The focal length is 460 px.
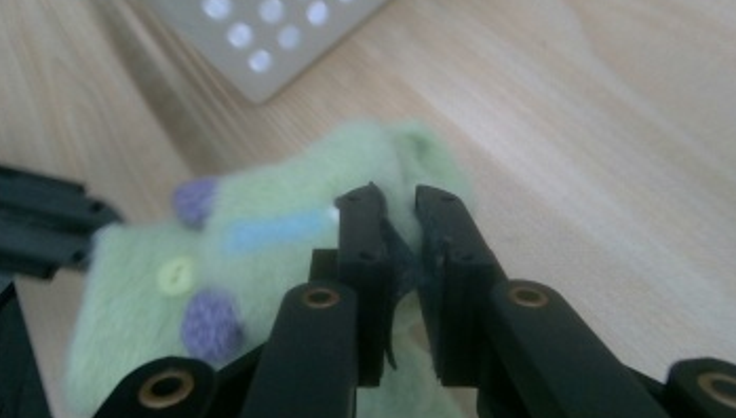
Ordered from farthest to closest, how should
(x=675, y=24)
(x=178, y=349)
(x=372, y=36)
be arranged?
(x=372, y=36), (x=675, y=24), (x=178, y=349)

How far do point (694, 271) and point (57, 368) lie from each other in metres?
0.229

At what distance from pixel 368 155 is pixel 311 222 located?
0.025 metres

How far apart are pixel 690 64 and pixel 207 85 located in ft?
0.641

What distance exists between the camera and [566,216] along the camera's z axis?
0.147 metres

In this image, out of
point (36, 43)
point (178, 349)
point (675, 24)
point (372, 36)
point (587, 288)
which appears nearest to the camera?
point (178, 349)

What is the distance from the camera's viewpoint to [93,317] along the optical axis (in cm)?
9.4

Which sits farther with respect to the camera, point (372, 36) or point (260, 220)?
point (372, 36)

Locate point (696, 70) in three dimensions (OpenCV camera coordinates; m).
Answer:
(0.108, -0.045, 0.151)

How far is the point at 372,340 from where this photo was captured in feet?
0.250

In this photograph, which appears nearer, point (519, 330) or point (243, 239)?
point (519, 330)

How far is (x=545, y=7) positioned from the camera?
0.177 m

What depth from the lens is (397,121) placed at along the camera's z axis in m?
0.178

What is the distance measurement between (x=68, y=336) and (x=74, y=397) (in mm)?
119

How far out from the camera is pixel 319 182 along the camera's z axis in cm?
11.5

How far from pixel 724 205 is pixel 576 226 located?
4.0cm

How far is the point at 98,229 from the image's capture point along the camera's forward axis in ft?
0.431

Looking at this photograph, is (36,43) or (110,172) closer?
(110,172)

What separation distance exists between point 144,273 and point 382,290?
5.8cm

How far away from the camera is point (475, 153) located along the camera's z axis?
16.4 cm

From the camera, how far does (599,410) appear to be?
0.162ft

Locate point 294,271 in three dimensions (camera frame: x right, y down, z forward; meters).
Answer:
(-0.015, 0.013, 0.095)

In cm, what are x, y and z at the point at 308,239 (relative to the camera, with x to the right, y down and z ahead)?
(-1.3, 0.7, 10.0)
